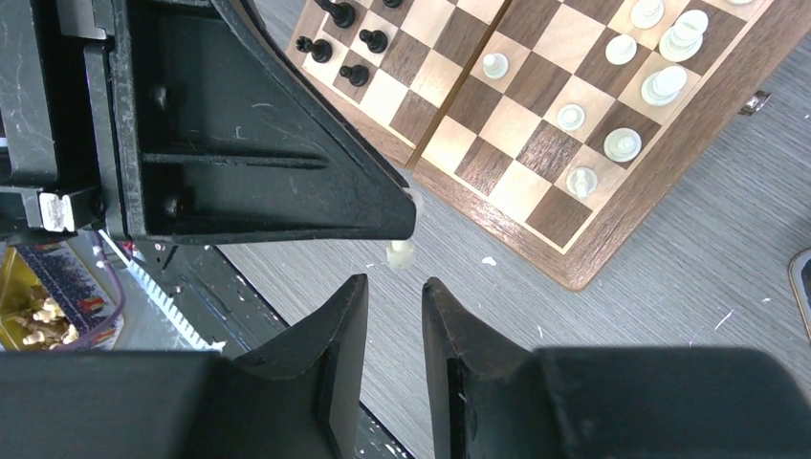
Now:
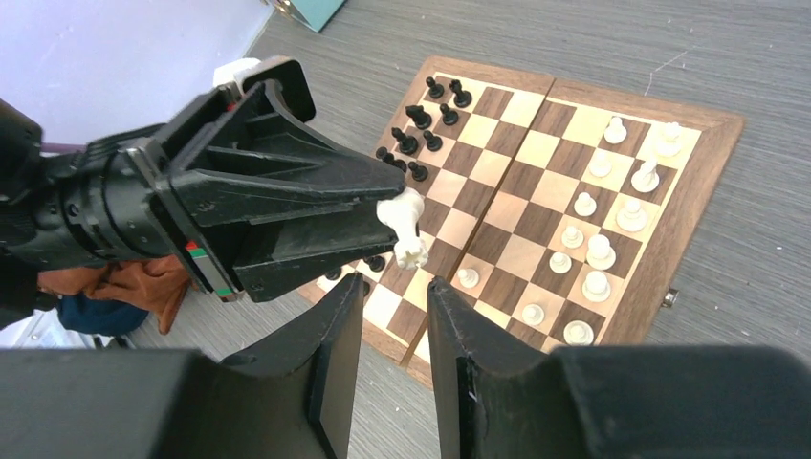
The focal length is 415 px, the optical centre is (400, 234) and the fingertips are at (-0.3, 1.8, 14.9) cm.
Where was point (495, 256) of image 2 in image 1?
[533, 38]
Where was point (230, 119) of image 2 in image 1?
out of view
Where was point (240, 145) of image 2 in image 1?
out of view
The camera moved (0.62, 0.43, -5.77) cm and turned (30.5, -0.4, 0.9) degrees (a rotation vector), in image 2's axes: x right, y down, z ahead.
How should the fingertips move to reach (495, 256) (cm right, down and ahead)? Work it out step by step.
Same point in image 1: (533, 38)
Lens distortion: small
Without the rotation = (533, 38) rotated by (-30.5, 0.4, -0.9) degrees = (523, 270)
Shift in x = 523 - 495 = 28 px
Pixels from centre = 523 - 400 = 123 px
Depth = (focal length · move right - pixels from centre · move ahead) / shift = (415 · 0.62 - 123 · (-5.77)) / 28 = (257.3 - (-709.71)) / 28 = 967.01 / 28 = 34.5 cm
Right of the camera = (x - centre x) · depth / focal length = (495 - 400) · 34.5 / 415 = 7.9 cm
Down from the camera = (y - centre y) · depth / focal length = (256 - 234) · 34.5 / 415 = 1.8 cm
Offset = (right, down, depth) - fingertips = (7.9, 1.8, 34.5) - (-0.3, 1.8, 14.9) = (8.2, 0.0, 19.6) cm
Would closing now pinch that exact spot? no
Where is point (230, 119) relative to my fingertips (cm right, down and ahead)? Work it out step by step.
Same point in image 1: out of view, so can't triangulate
Depth ≈ 18.1 cm
Right of the camera = (x - centre x) · depth / focal length = (230 - 400) · 18.1 / 415 = -7.4 cm
Down from the camera = (y - centre y) · depth / focal length = (119 - 234) · 18.1 / 415 = -5.0 cm
Offset = (right, down, depth) - fingertips = (-7.4, -5.0, 18.1) - (-0.3, 1.8, 14.9) = (-7.1, -6.8, 3.2) cm
Would closing now pinch that exact spot? no
